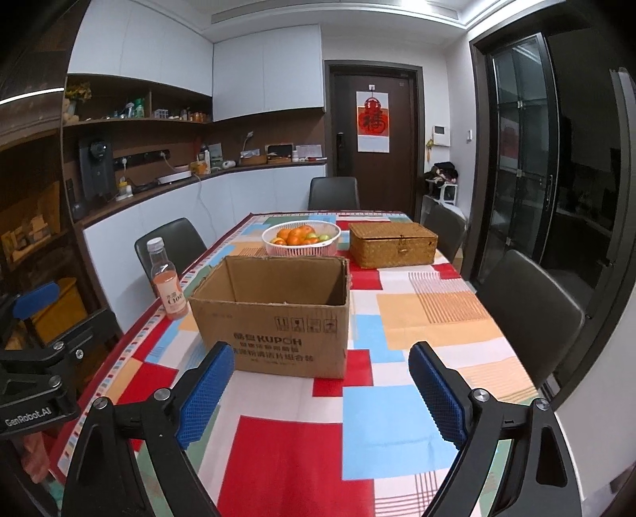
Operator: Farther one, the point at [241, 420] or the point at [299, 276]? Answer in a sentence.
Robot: It's the point at [299, 276].
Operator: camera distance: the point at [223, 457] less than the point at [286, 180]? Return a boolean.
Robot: true
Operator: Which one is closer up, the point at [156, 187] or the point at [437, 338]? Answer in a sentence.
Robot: I'd say the point at [437, 338].
